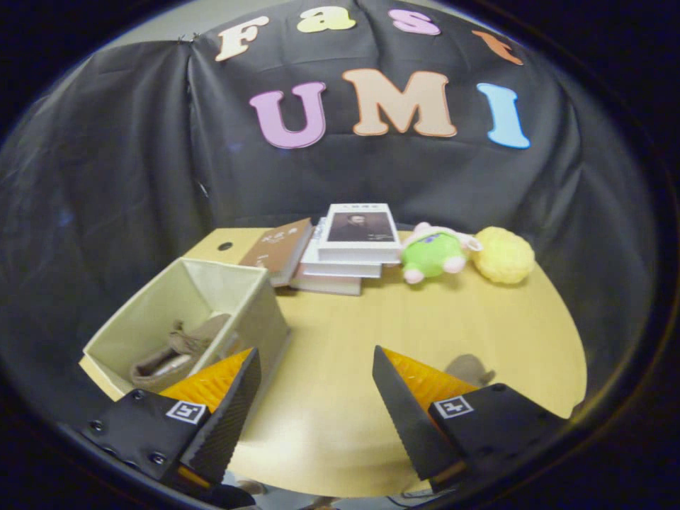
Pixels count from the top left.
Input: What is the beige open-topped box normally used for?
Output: Storing things
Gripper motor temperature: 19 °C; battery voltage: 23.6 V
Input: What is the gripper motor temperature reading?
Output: 19 °C
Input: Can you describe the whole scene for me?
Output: A light wooden table stands in front of a black cloth backdrop decorated with large colourful letters. On the table are a beige storage box with a brown shoe inside, several books, a green and pink plush toy and a fuzzy yellow ball. Two gripper fingers with orange and black parts reach in from the bottom of the view.
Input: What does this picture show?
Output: A fisheye view from a gripper shows a wooden table holding books, soft items and a storage box, with a black curtain behind it.
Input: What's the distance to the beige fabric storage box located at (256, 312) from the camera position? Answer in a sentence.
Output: Its depth is about 0.274 m.
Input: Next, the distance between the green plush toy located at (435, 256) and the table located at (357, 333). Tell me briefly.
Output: approx 0.220 m
